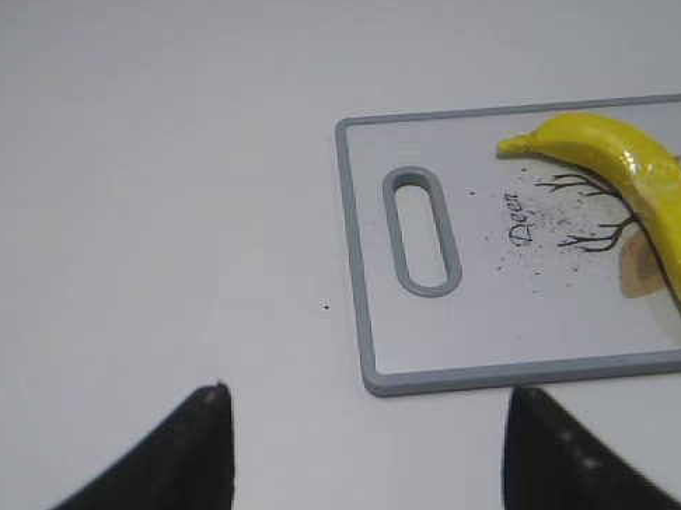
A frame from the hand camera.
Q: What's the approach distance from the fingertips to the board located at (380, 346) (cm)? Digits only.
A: 24.8
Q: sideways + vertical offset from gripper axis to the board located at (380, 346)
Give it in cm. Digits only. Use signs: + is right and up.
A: [1.0, -11.4]
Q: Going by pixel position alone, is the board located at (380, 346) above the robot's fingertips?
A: yes
